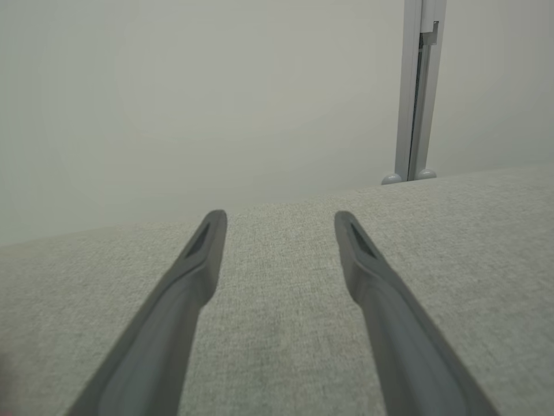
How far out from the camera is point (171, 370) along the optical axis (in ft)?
0.208

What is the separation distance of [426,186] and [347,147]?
294 millimetres

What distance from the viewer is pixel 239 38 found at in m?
0.431

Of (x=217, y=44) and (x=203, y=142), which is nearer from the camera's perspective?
(x=217, y=44)

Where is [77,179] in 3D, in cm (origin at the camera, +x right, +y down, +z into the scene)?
(-37.2, -5.4, 53.5)

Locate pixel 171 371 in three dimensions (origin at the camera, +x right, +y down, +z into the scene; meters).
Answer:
(-0.023, 0.036, 0.063)

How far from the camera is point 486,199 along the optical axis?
203 mm

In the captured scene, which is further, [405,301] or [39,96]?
[39,96]

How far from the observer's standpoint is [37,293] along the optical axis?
7.28 inches

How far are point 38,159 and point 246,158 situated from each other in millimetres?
378

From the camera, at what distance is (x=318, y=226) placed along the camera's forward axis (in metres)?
0.205

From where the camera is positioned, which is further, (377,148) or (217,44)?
(377,148)

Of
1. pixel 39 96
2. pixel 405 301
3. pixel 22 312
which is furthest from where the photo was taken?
pixel 39 96

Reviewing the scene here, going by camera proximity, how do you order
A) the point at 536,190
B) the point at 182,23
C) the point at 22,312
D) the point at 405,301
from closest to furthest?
the point at 405,301, the point at 22,312, the point at 536,190, the point at 182,23

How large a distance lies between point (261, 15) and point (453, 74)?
342 millimetres

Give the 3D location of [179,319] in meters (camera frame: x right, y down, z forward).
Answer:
(-0.023, 0.027, 0.069)

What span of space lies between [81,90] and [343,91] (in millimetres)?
436

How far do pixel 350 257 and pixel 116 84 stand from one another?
51.8 centimetres

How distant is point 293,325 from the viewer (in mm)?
129

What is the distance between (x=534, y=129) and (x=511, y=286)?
589 millimetres

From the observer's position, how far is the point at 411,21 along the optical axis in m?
0.428

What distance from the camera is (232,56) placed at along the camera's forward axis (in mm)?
443

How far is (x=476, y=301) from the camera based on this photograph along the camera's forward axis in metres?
0.123
